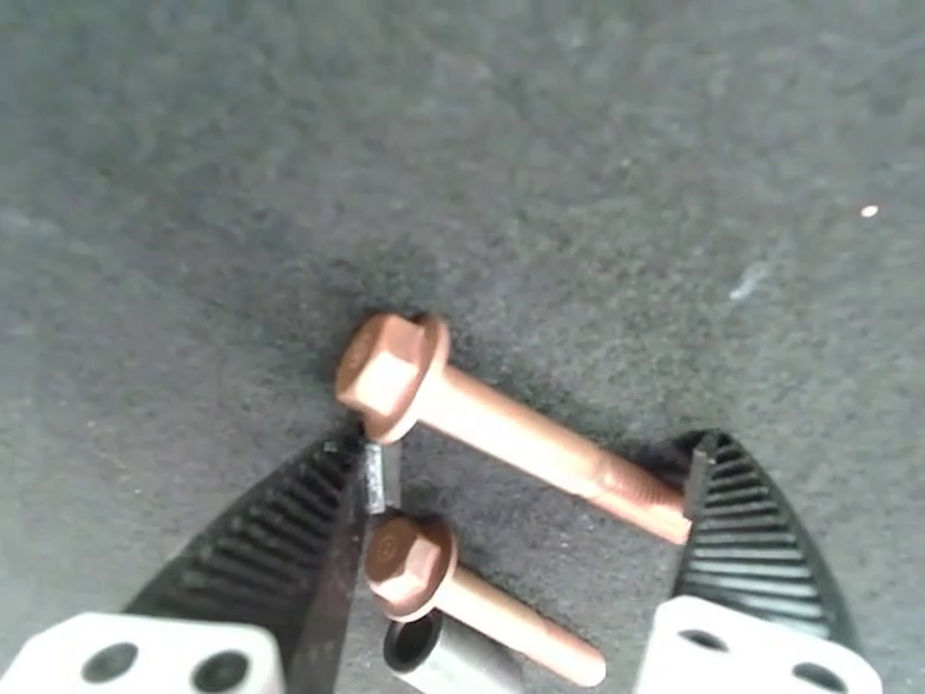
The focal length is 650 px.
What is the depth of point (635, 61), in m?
0.09
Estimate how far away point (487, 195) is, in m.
0.10
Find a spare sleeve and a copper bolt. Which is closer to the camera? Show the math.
Spare sleeve: at (434, 658), depth ≈ 15.3 cm
Copper bolt: at (490, 421), depth ≈ 11.4 cm
Depths: 11.4 < 15.3
Closer: copper bolt
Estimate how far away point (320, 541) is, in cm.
9.5
